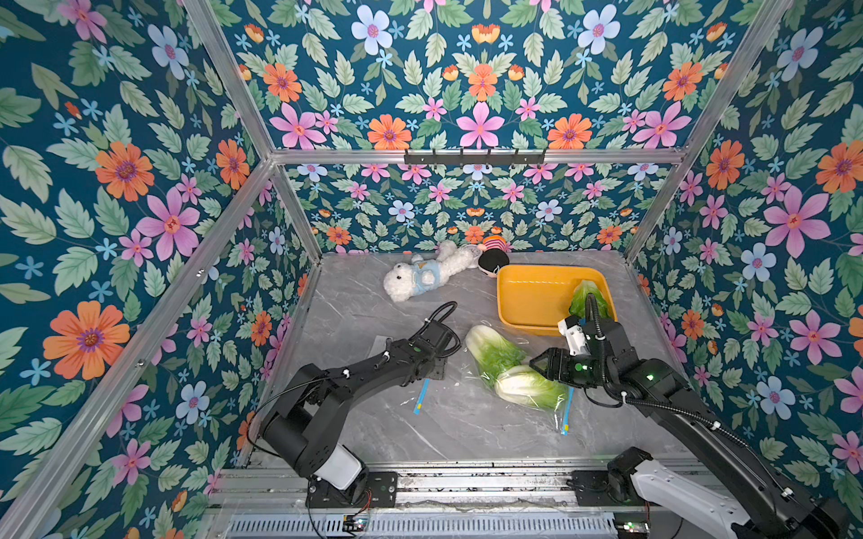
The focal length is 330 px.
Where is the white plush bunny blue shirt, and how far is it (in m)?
(402, 281), 1.040 m
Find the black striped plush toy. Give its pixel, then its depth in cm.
(493, 255), 113.4 cm
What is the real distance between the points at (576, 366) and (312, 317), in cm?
82.2
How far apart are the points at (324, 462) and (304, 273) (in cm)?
86.9
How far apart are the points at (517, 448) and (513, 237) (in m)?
0.702
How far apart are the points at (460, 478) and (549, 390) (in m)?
0.299
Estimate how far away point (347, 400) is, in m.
0.455
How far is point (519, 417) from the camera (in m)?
0.861
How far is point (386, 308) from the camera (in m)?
1.085
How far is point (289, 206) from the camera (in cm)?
106.7
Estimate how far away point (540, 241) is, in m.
1.221
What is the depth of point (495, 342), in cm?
90.2
